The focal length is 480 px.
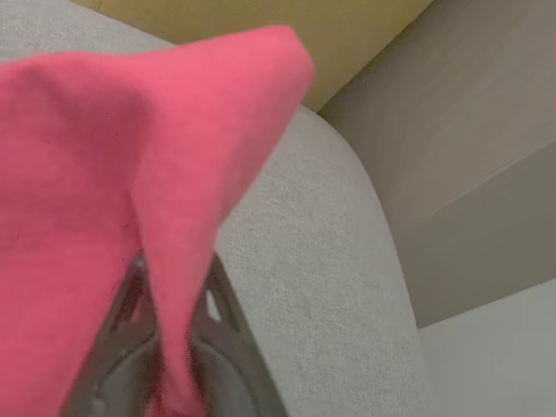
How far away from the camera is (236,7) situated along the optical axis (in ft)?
1.42

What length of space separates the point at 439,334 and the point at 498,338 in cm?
8.4

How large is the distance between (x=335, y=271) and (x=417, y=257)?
0.731 feet

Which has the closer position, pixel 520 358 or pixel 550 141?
pixel 550 141

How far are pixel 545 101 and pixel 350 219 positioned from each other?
6.66 inches

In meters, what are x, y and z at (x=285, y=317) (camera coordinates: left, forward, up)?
(-0.004, 0.289, -0.065)

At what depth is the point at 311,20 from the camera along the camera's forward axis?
0.46m

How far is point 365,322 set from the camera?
0.34 metres

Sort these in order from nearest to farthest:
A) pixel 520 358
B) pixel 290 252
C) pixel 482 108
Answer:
pixel 290 252 → pixel 482 108 → pixel 520 358

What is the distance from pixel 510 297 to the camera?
680mm

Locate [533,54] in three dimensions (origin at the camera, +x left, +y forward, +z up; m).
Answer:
(-0.196, 0.426, 0.121)

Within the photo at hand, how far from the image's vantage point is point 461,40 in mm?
475

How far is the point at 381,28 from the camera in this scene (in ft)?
1.59

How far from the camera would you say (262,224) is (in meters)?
0.32

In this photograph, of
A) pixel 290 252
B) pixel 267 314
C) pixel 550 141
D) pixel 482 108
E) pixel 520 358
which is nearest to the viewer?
pixel 267 314

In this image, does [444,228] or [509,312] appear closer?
[444,228]

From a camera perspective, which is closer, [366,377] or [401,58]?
[366,377]

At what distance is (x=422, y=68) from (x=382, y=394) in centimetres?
32.2

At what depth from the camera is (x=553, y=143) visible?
40.5cm

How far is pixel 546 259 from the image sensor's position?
59.0 centimetres

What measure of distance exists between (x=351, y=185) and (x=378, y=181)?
80 mm

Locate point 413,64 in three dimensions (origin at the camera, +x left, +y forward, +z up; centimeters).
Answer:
(-12.8, 50.9, 14.0)

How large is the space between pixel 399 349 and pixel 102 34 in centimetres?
31.1
